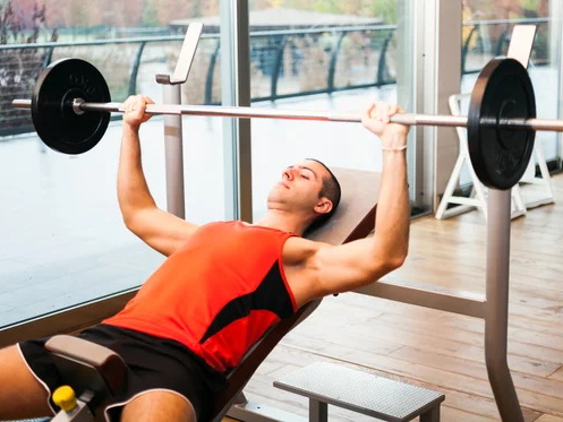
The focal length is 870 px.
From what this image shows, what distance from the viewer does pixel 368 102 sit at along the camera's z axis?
4.57m

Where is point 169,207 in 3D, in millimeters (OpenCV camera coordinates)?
(-317, -10, 2474)

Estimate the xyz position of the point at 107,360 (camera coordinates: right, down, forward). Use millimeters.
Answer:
(-305, 261, 1532)

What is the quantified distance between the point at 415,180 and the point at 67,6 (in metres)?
2.33

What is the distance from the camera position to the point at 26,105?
2326 mm

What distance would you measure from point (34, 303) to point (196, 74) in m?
1.12

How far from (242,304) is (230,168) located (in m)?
1.87

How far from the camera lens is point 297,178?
2197 mm

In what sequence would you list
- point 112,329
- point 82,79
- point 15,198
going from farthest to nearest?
1. point 15,198
2. point 82,79
3. point 112,329

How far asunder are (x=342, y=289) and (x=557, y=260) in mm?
2242

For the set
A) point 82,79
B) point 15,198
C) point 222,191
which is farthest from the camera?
point 222,191

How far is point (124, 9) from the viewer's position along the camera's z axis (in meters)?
3.17

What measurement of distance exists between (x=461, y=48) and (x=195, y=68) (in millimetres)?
1849

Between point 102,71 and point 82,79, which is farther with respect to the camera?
point 102,71

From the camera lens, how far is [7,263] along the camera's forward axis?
9.71ft

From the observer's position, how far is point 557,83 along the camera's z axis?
599cm

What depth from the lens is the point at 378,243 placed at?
178cm

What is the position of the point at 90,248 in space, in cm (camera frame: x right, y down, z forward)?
(-70, 14, 320)

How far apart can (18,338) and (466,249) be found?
6.83 ft

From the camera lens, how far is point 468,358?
2.79 metres

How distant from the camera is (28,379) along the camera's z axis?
1.74 metres

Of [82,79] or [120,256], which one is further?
[120,256]

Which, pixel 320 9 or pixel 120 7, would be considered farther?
pixel 320 9
